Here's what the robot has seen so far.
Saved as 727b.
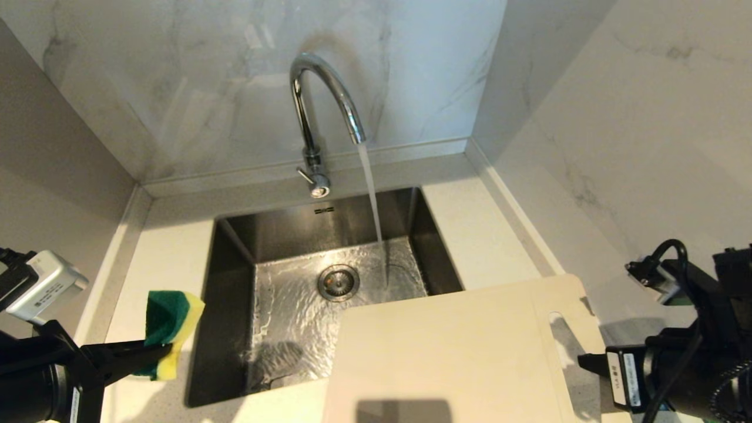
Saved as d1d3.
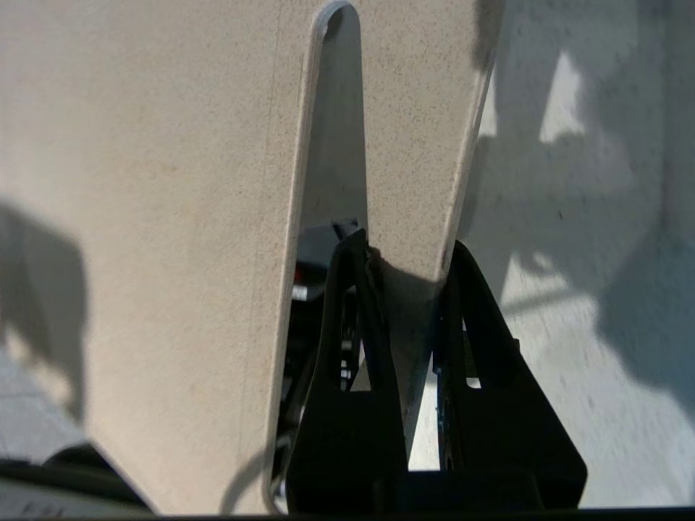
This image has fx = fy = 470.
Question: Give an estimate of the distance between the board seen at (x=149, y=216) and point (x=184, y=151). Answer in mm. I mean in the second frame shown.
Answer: It comes to 31 mm.

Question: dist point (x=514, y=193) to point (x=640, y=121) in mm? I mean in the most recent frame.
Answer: It comes to 68 mm.

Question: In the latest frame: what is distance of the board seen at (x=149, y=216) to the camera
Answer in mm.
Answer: Close to 171 mm.

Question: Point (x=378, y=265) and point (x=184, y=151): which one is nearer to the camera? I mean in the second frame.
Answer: Point (x=378, y=265), I think.

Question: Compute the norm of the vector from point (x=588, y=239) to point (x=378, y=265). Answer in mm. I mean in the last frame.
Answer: 184 mm

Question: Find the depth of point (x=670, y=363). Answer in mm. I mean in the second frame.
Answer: Depth: 263 mm.

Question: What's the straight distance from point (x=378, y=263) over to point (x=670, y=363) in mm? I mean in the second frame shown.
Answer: approx 240 mm

